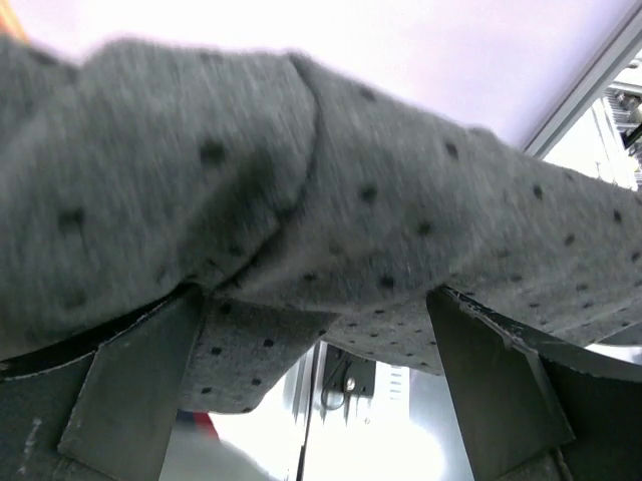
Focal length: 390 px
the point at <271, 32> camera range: 0.525 m.
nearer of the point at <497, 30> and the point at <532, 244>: The point at <532, 244>.
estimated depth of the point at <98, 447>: 0.078 m.
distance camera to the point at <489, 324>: 0.103 m.
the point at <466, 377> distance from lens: 0.115 m.
